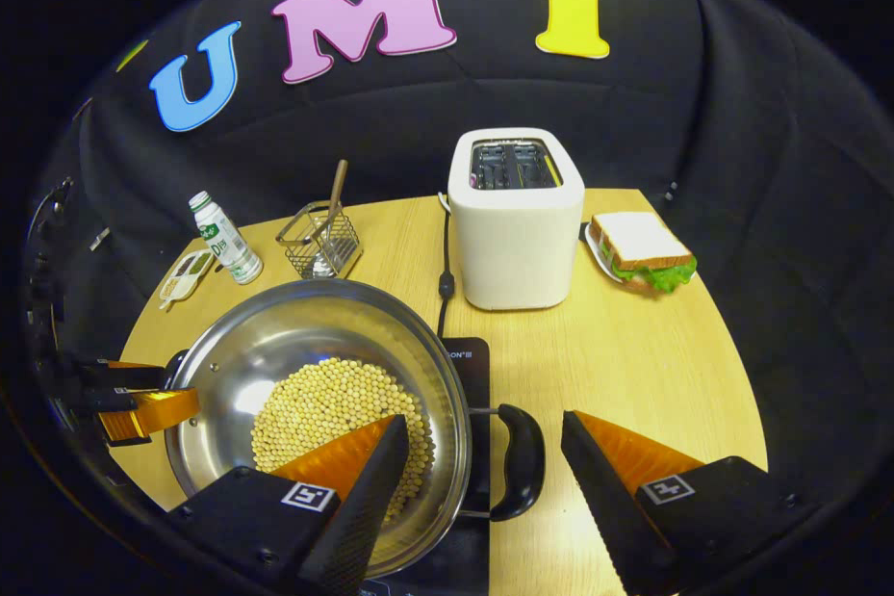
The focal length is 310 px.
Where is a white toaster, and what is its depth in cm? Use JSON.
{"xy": [515, 180], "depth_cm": 27.4}
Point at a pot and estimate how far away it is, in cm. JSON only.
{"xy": [314, 320], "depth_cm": 23.8}
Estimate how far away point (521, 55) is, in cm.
45.1
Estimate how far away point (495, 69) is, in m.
0.478
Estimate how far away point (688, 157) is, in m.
0.614
